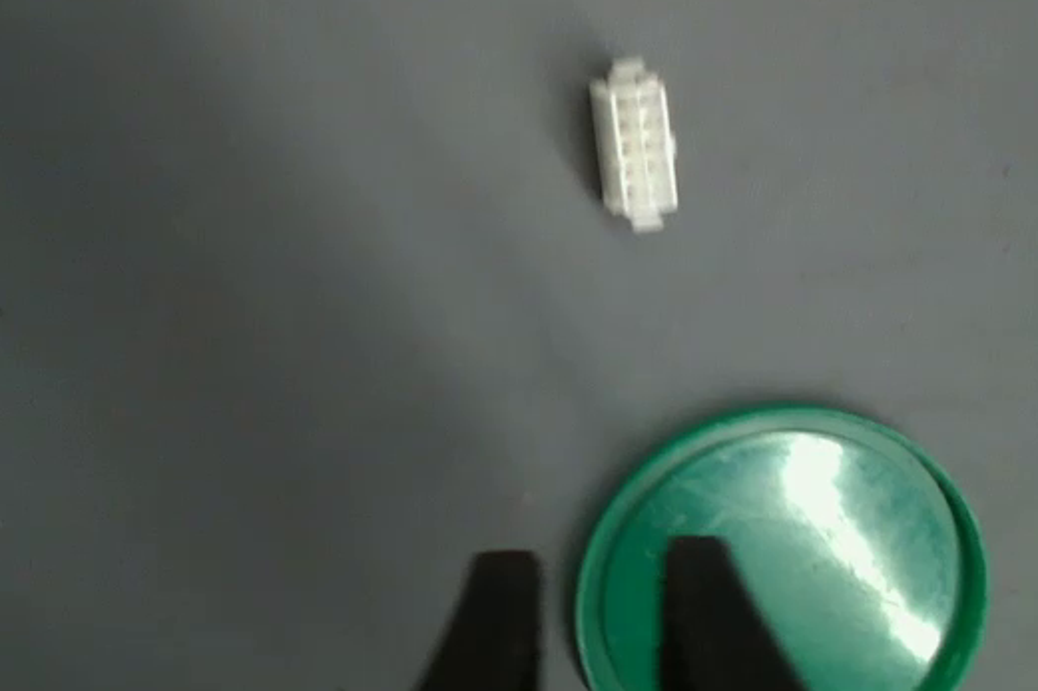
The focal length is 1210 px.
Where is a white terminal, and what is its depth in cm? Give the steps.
Pixel: (632, 146)
Edges: (597, 150), (674, 140)
Size in pixels = sqrt((674 - 597)^2 + (150 - 140)^2) = 78 px
Real size ≈ 1.4 cm
Distance = focal length * real size / size in pixels = 1210 * 1.4 / 78 = 21.7 cm
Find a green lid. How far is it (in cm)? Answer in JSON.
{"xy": [839, 526], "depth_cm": 25.2}
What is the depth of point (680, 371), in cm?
24.7
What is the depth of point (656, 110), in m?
0.21
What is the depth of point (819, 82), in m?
0.24
